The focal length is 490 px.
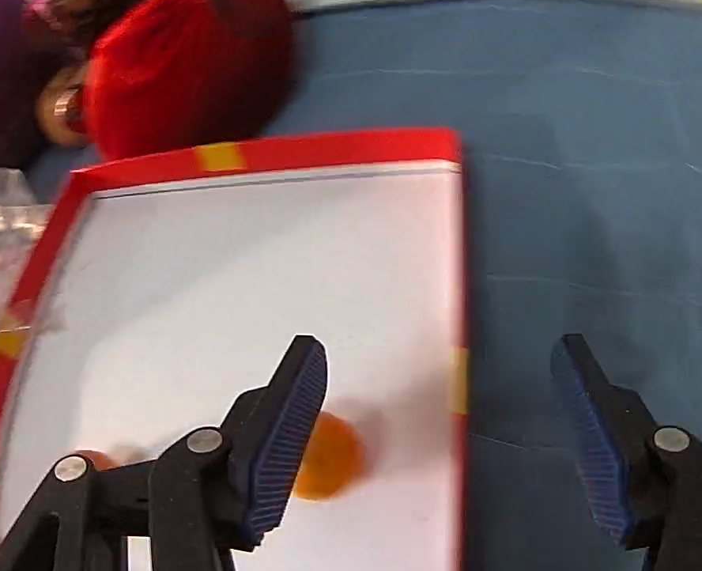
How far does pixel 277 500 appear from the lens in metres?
0.09

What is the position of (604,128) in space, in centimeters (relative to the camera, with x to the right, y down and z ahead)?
(13.4, -8.3, 22.6)

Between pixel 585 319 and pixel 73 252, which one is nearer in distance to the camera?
pixel 585 319

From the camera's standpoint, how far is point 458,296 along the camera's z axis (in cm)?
19.7

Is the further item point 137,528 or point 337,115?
point 337,115

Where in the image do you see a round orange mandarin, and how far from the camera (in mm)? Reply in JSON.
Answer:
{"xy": [332, 456], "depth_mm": 170}

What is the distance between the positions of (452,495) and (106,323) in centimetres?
20.5

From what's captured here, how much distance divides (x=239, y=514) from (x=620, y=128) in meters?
0.25

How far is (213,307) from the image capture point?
9.57 inches

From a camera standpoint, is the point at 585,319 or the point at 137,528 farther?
the point at 585,319

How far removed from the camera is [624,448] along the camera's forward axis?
70 mm

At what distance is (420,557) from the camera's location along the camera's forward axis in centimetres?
16.4

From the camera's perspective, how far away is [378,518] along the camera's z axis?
0.17 meters

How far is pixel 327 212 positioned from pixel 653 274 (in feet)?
0.54

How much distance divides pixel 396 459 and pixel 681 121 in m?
0.23

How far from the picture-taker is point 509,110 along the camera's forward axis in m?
0.25

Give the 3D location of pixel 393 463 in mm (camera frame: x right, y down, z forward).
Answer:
(15, 71, 185)

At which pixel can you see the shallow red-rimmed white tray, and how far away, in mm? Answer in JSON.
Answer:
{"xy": [209, 270], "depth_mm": 256}

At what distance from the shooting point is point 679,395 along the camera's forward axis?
161mm
